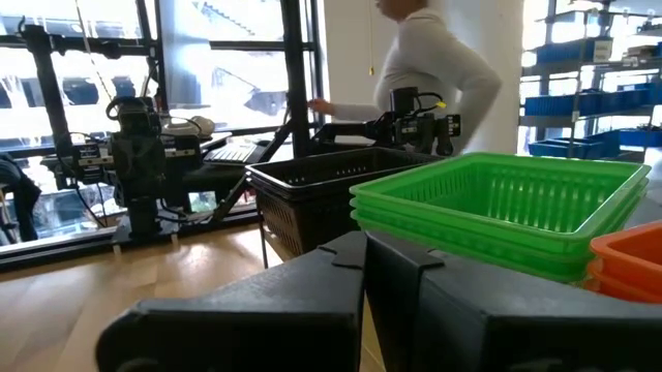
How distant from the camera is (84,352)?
0.402m

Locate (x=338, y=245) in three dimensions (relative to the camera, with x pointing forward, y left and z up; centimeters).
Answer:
(8.8, -0.1, -1.5)

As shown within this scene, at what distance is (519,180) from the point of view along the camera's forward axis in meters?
0.270

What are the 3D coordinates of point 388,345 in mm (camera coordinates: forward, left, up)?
(79, -13, -37)

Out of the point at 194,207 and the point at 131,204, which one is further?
the point at 194,207

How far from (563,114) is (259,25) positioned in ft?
7.950

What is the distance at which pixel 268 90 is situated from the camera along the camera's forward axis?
275.3 cm

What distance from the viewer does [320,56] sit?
2.453 metres

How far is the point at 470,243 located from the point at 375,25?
254.3 cm

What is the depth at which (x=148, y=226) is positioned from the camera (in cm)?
71.9

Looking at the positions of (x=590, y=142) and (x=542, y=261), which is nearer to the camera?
(x=542, y=261)

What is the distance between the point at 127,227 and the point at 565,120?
2.840 metres

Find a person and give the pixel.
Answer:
(434,71)

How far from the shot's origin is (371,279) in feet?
0.295

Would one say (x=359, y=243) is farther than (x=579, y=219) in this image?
No

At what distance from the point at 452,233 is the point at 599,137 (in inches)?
120.72

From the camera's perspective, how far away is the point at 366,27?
2383mm

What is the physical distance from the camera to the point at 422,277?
62 mm
